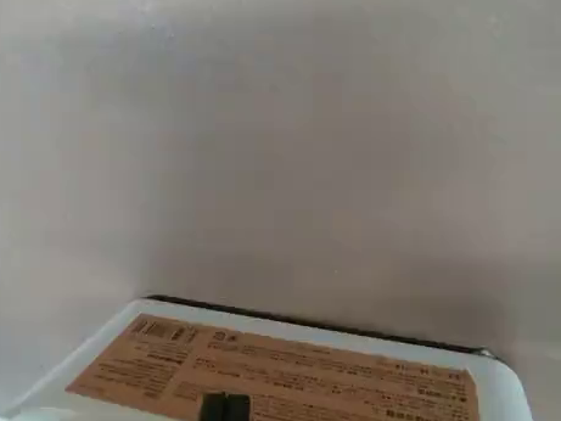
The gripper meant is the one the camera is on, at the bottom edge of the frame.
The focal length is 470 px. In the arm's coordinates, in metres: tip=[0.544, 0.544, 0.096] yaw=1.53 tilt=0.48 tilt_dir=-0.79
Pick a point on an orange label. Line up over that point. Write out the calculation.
Orange label: pixel (290, 380)
Going straight down, the gripper lands at: (298, 286)
Error right in the image ≈ 0.011 m
Error up in the image ≈ -0.014 m
Image right, in the arm's axes = (cos(yaw), sin(yaw)) = (cos(1.53), sin(1.53)) = (0.041, 0.999)
Image up, in the arm's axes = (-sin(yaw), cos(yaw)) = (-0.999, 0.041)
Move = error right × image right + error up × image up = 0.011 × (0.041, 0.999) + (-0.014) × (-0.999, 0.041) = (0.014, 0.010) m
Goal = tip + move = (0.544, 0.544) + (0.014, 0.010) = (0.558, 0.554) m
Length of the move = √(0.014² + 0.010²) = 0.017 m
Lined up already (within 0.02 m)? 0.017 < 0.02, so yes
